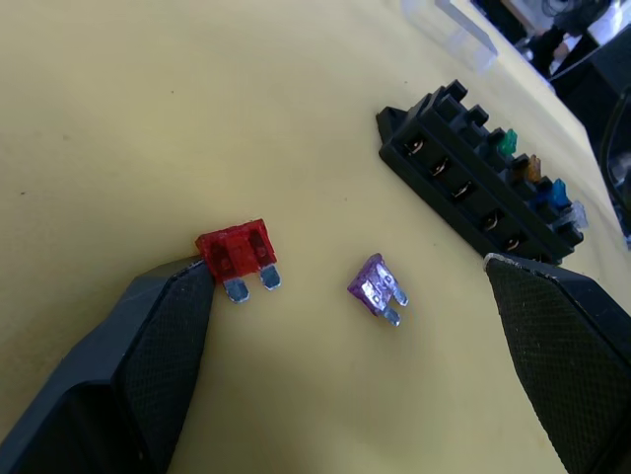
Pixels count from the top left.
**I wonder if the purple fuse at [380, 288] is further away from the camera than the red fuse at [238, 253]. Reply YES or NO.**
YES

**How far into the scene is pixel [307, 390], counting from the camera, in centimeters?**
9.4

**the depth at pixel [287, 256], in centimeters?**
11.1

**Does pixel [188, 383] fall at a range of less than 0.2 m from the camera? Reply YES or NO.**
YES

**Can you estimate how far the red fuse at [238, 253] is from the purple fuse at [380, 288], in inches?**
1.8

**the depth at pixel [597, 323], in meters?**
0.063

